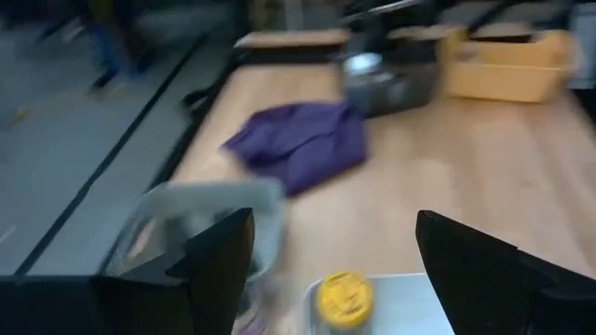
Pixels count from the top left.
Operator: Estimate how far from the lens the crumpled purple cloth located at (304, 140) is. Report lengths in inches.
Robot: 21.6 in from the camera.
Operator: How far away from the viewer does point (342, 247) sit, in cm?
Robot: 42.6 cm.
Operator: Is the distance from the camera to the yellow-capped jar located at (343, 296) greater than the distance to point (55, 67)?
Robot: no
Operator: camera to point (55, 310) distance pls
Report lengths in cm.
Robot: Around 3.7 cm.
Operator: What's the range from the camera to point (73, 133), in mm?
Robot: Maybe 2125 mm.
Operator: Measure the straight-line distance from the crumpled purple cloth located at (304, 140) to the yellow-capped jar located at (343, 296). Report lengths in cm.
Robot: They're about 32.8 cm apart.
